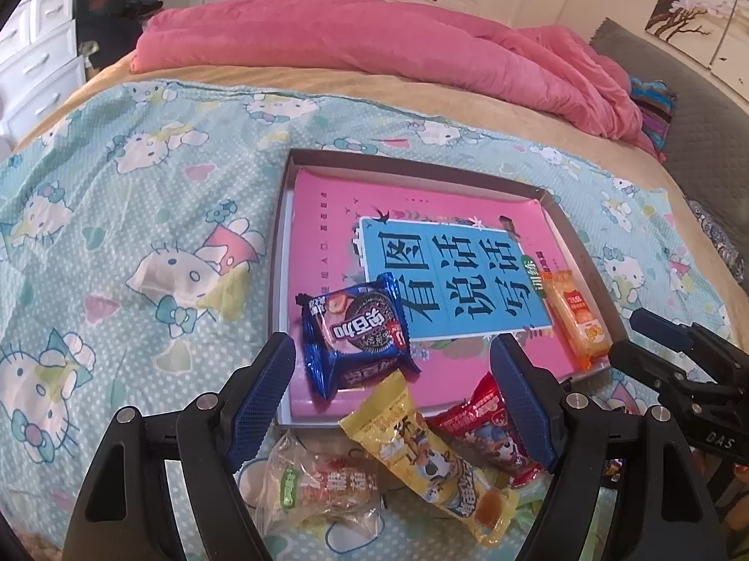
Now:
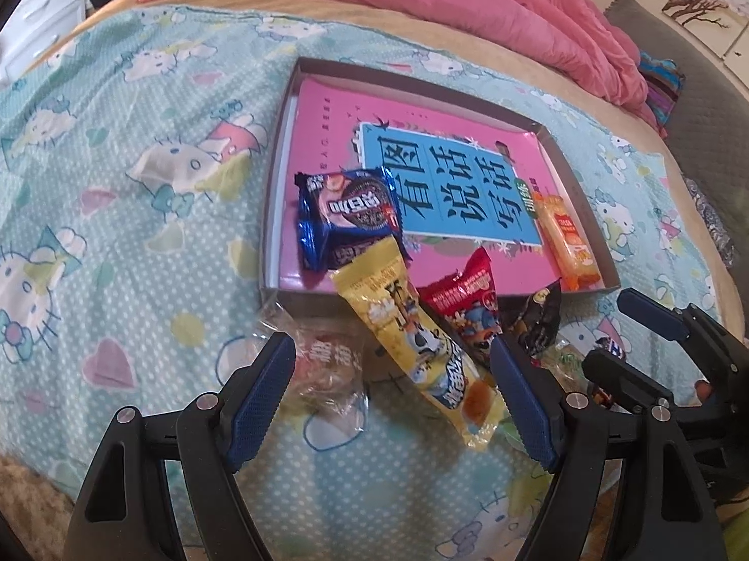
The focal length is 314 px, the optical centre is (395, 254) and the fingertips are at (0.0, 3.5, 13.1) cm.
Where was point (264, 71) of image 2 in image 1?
[256, 163]
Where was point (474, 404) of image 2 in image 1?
[485, 513]
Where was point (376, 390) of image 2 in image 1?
[393, 497]
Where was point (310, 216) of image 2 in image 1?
[315, 339]
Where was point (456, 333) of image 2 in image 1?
[467, 448]
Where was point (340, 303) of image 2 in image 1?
[352, 441]
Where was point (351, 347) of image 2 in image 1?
[366, 471]
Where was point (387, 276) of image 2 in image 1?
[396, 414]
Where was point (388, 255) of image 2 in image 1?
[395, 391]
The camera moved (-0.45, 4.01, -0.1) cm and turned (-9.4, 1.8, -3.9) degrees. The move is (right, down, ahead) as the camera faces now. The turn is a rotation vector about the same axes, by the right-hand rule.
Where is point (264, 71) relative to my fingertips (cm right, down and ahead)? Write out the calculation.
Same point in image 1: (256, 163)
Lens distortion: too large to triangulate
Depth by eye ~ 24.2 cm
Right of the camera ~ -12.5 cm
Down from the camera ~ -17.5 cm
From the fingertips = (right, down, depth) - fingertips = (-12.5, -17.5, 24.2) - (0.0, 3.5, 13.1) = (-12.5, -21.0, 11.1) cm
Would the fingertips close on that exact spot? no
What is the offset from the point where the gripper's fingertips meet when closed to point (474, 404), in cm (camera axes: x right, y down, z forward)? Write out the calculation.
Same point in image 1: (485, 513)
Lens distortion: too large to triangulate
Depth by eye ~ 13.5 cm
Right of the camera ~ 3.8 cm
Down from the camera ~ 7.2 cm
From the fingertips = (right, down, depth) - fingertips = (3.8, 7.2, 13.5) - (0.0, 3.5, 13.1) = (3.8, 3.7, 0.4) cm
Would the fingertips close on that exact spot? no
